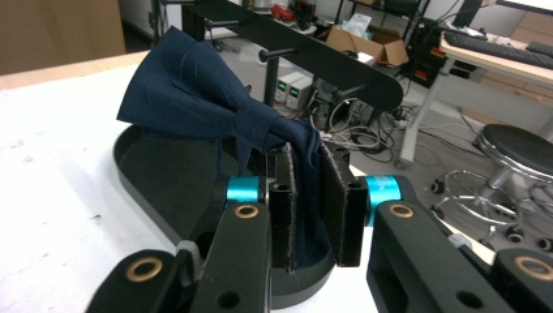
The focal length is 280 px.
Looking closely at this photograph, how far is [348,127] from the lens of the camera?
1.715 metres

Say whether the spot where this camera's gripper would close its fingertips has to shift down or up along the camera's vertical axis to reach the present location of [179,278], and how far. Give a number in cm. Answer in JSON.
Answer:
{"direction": "down", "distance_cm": 1.8}

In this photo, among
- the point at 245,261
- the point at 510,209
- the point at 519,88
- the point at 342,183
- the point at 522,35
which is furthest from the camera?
the point at 522,35

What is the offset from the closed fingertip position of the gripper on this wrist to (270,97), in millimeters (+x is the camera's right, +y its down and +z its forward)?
(-14, -66, 176)

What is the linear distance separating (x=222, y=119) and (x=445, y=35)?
1422 mm

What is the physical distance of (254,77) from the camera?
2085 millimetres

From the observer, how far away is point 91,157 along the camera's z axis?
1.136 feet

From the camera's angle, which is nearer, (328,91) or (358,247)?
(358,247)

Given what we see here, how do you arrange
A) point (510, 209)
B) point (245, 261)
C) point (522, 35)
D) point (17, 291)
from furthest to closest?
point (522, 35) → point (510, 209) → point (17, 291) → point (245, 261)

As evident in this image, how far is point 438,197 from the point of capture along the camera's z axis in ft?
4.561

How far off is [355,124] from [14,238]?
1643 millimetres

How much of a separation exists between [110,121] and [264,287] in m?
0.432

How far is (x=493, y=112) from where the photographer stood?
5.077 feet

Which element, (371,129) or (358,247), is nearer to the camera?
(358,247)

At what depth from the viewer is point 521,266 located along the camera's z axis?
0.054 meters

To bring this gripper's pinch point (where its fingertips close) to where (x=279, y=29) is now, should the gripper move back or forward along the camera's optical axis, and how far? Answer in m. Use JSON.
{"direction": "forward", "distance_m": 0.114}

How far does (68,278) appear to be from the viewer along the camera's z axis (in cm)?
23.7

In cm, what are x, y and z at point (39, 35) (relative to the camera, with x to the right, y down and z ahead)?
(-123.7, -62.9, 147.4)

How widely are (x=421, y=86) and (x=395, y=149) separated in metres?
1.316

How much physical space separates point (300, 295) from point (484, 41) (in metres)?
1.447

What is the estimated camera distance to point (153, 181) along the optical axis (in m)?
0.331

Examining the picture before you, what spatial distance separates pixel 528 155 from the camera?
1.000m

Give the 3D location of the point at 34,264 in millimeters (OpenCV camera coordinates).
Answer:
(-207, 93, 241)

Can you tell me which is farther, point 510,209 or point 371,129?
point 371,129

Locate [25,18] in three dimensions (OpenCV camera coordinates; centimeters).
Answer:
(-124.2, -68.0, 139.9)

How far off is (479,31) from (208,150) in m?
1.563

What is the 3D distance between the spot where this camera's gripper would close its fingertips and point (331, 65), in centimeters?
12.3
